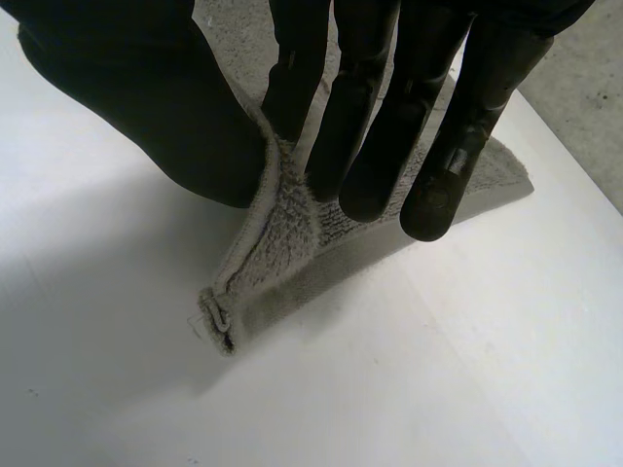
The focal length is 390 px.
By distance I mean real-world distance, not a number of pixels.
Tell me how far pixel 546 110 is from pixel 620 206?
0.184m

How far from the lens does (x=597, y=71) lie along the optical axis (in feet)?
1.819

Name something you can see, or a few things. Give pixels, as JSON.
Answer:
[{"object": "towel", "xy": [284, 235]}]

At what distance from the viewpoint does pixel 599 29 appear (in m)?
0.542

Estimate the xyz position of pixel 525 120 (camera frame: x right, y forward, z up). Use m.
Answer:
(0.326, 0.571, 0.166)

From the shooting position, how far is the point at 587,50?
55.6 centimetres

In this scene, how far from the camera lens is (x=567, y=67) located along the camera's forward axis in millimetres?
577

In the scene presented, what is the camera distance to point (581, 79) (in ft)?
1.866

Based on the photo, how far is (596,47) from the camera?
548mm

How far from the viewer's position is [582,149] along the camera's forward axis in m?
0.589

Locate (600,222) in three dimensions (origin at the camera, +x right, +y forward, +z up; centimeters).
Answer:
(38.7, 50.4, 1.1)

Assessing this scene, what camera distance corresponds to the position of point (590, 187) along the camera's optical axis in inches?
22.22
